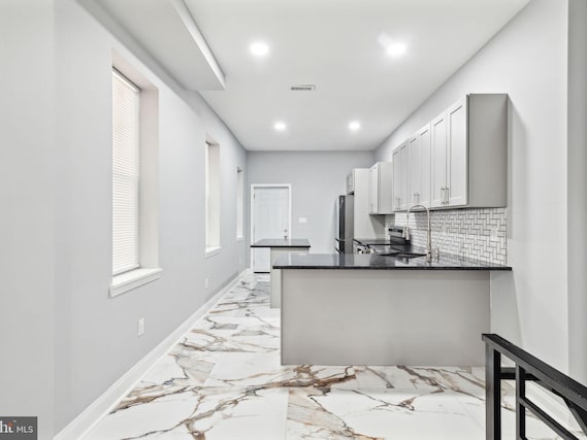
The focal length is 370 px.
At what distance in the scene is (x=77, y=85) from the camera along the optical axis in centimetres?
202

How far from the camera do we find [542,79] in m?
2.32

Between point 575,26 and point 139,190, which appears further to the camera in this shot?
point 139,190

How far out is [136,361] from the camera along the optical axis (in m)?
2.71

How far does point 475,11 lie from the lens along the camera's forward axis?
2.59 metres

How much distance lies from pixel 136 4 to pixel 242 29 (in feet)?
2.76

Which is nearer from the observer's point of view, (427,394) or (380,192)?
(427,394)

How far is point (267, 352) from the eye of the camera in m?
3.23

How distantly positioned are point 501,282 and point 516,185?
0.73m

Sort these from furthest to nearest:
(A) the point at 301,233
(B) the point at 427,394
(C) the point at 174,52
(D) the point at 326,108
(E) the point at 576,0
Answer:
(A) the point at 301,233 → (D) the point at 326,108 → (C) the point at 174,52 → (B) the point at 427,394 → (E) the point at 576,0

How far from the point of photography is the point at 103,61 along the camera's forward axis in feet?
7.46

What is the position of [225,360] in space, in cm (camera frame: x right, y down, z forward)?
(-57, 117, 307)

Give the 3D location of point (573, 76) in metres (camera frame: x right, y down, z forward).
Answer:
(1.59, -0.81, 2.08)

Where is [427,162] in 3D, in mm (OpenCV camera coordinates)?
(1315, -567, 3602)

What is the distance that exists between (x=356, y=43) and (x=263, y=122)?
2.72m

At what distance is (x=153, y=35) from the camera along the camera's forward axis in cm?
265

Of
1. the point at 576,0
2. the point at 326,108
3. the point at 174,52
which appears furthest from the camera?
the point at 326,108

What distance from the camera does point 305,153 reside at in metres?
7.98

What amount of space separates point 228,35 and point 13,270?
7.53 feet

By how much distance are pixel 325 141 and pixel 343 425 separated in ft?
18.4

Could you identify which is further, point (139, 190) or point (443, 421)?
point (139, 190)

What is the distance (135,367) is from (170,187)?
5.11ft

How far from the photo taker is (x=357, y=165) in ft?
26.1
